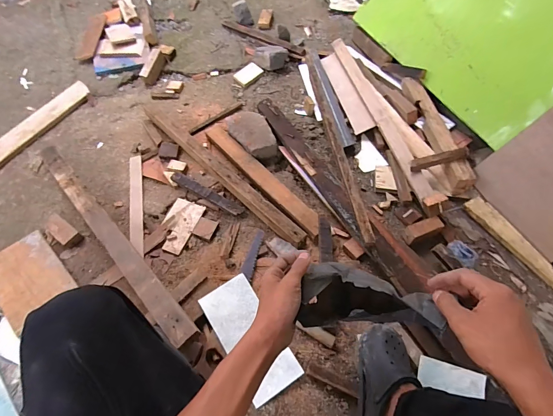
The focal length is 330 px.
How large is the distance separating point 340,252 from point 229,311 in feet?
1.160

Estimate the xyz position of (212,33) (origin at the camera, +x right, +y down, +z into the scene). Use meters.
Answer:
(-0.327, -0.886, 1.660)

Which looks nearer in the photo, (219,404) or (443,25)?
(219,404)

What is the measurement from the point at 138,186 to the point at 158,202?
0.324ft

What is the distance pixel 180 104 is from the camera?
4.349 feet

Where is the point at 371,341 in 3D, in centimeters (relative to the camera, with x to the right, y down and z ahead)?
(21.2, 29.9, 73.3)

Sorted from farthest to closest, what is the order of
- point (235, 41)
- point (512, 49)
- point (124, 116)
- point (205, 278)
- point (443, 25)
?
point (235, 41) > point (124, 116) > point (443, 25) > point (512, 49) > point (205, 278)

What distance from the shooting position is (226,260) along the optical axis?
0.934 m

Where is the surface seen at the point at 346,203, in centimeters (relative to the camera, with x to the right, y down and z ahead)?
(20.3, -1.2, 95.3)

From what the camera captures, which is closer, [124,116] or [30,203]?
[30,203]

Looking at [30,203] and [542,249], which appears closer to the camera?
[542,249]

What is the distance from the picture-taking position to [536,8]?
96.0cm

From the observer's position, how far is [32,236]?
1014mm

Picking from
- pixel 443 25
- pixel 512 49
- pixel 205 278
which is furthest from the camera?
pixel 443 25

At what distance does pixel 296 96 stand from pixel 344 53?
0.253 m

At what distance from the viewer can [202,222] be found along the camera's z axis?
40.30 inches

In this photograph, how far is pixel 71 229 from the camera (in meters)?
1.002

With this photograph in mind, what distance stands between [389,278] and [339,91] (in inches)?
29.65

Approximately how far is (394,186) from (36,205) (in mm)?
1169

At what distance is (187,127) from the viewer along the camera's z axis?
125.4 centimetres

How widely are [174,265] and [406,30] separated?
1.234 meters

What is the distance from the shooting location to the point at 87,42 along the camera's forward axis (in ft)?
5.239

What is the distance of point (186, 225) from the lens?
1025mm
